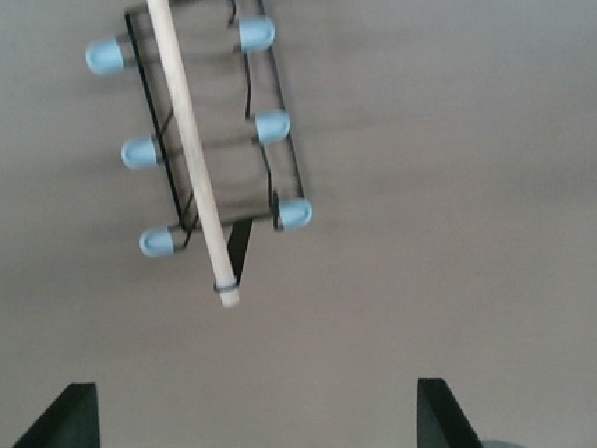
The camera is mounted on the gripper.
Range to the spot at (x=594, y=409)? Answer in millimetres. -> 666 millimetres.
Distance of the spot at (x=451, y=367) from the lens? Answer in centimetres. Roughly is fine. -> 64 centimetres.
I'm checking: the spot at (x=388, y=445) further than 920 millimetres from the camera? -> No.
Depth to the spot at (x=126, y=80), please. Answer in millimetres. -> 524 millimetres.
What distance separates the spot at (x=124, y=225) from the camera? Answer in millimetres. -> 574 millimetres.
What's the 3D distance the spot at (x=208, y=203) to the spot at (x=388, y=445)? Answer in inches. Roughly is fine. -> 18 inches.
